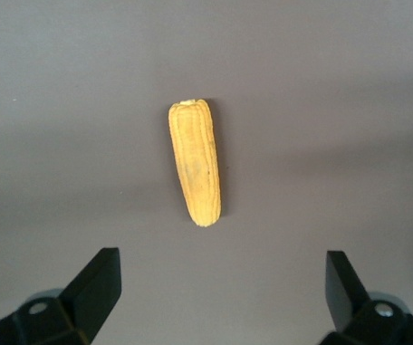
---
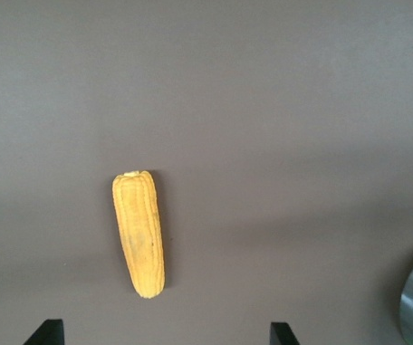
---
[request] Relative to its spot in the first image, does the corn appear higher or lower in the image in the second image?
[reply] Lower.
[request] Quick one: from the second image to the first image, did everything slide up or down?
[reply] Up.
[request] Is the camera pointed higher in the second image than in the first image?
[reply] Yes.
